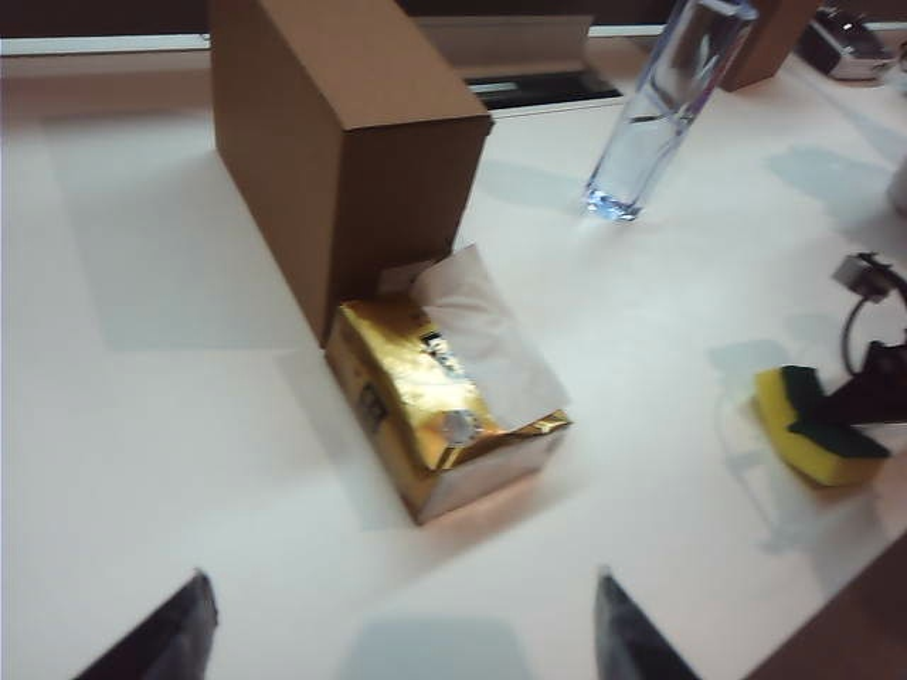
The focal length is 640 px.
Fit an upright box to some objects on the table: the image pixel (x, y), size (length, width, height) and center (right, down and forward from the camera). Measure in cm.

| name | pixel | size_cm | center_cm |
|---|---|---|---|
| gold cardboard box | [430, 425] | [13.2, 9.9, 6.4] | [-1.0, 3.5, 40.6] |

